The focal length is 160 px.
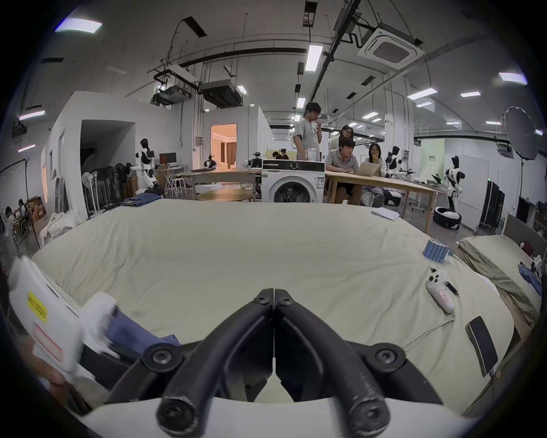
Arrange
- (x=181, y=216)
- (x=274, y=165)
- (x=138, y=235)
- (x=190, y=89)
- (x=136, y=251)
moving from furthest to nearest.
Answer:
(x=190, y=89)
(x=274, y=165)
(x=181, y=216)
(x=138, y=235)
(x=136, y=251)

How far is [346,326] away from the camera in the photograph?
0.22m

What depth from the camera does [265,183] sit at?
1467 mm

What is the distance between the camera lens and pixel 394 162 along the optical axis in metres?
3.15

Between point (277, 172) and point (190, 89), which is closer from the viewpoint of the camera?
point (277, 172)

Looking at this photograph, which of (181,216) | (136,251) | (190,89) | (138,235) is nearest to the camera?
(136,251)

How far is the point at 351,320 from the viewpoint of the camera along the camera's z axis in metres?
0.23

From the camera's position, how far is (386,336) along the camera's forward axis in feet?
0.61

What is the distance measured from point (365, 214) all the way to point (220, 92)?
5.70 m

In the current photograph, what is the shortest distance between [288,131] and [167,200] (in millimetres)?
8202

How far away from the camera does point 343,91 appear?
21.114 feet

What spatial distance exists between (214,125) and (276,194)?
19.226ft

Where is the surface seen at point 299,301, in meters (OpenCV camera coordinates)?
(0.051, 0.161, 0.287)

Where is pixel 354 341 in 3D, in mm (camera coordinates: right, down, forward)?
(132, 199, 192)

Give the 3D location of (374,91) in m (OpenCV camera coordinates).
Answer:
(4.308, -5.448, 4.598)

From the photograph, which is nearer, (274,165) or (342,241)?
(342,241)

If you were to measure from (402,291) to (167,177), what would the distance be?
5163mm

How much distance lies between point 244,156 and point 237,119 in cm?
153.9

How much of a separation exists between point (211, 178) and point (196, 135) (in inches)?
206.76

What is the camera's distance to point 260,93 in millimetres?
6932

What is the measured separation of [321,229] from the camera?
0.62 metres

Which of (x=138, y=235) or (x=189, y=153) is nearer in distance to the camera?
(x=138, y=235)

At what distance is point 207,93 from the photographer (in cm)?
402.0
